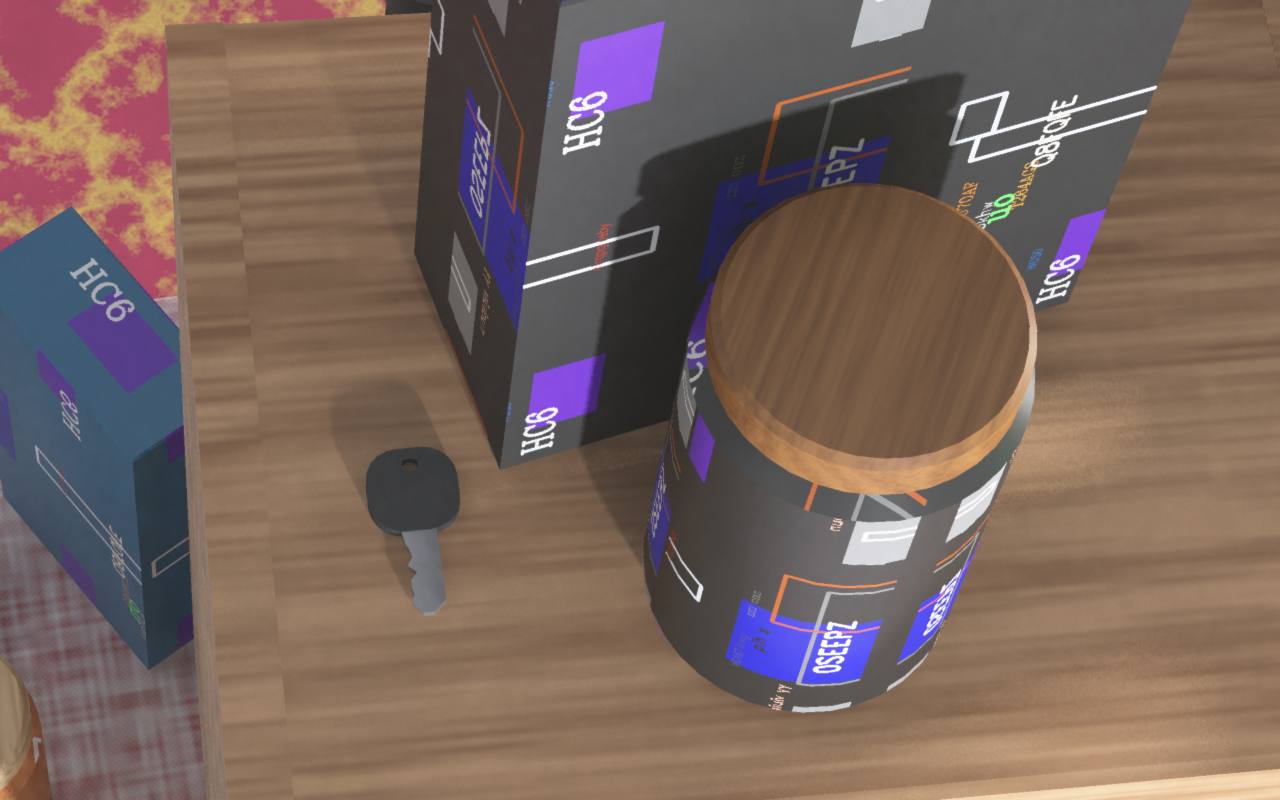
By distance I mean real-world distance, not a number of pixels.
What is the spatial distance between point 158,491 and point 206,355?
0.28 metres

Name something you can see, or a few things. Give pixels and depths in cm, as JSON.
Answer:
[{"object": "jar", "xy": [837, 444], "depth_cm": 72.4}]

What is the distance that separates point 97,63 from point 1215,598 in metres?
1.54

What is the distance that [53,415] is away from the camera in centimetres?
115.7

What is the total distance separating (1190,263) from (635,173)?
8.35 inches

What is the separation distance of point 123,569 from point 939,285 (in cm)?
52.3

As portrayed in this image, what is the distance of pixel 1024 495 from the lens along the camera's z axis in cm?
87.0

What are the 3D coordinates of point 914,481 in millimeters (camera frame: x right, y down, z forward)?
(58, 17, 731)

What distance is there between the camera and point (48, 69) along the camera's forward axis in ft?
7.50

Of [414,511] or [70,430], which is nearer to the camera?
[414,511]

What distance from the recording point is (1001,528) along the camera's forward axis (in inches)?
34.06

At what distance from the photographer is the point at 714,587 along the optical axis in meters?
0.79

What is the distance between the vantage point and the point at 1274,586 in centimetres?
86.5

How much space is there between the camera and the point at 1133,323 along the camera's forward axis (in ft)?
2.94

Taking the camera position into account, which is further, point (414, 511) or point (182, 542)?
point (182, 542)

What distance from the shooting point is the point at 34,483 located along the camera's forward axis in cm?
123.3

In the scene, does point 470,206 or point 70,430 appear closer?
point 470,206

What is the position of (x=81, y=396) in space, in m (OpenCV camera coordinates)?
(-0.179, -0.001, 1.119)
